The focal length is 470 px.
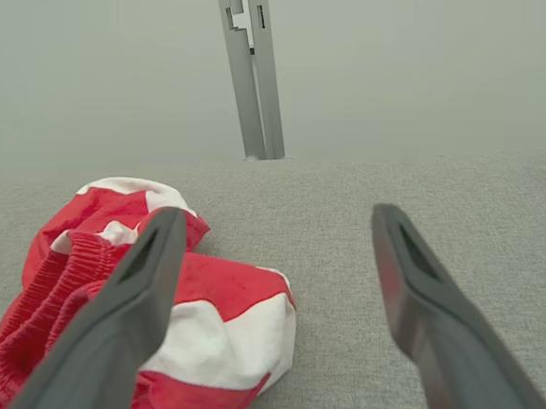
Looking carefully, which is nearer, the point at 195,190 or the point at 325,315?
the point at 325,315

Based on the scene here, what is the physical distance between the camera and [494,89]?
0.742 meters

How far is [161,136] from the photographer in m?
0.883

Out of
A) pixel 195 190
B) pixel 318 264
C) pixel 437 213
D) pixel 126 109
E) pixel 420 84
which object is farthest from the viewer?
pixel 126 109

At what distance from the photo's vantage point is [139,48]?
803 millimetres

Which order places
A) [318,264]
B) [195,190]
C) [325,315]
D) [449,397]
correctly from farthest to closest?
1. [195,190]
2. [318,264]
3. [325,315]
4. [449,397]

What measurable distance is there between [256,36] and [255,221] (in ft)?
1.523

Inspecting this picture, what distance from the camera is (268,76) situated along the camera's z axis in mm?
783

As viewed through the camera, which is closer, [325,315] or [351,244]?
[325,315]

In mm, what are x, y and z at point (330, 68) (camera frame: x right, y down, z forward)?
(95, -223, 760)

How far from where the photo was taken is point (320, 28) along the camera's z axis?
0.731 metres

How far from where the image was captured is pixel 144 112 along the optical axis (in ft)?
2.832

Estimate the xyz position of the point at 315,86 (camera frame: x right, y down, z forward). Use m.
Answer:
(0.072, -0.198, 0.779)

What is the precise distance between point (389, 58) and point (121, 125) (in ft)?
1.648

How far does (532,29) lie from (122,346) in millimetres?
792

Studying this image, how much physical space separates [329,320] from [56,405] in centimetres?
23.5

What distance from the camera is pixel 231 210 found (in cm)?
41.2

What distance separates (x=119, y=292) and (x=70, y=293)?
155mm

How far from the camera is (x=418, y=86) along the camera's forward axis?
2.477ft

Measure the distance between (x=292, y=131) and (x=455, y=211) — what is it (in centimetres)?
48.3

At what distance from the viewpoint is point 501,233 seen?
0.340 metres

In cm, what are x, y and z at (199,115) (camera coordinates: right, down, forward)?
(-13.4, -16.3, 85.0)

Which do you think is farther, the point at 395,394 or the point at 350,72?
the point at 350,72
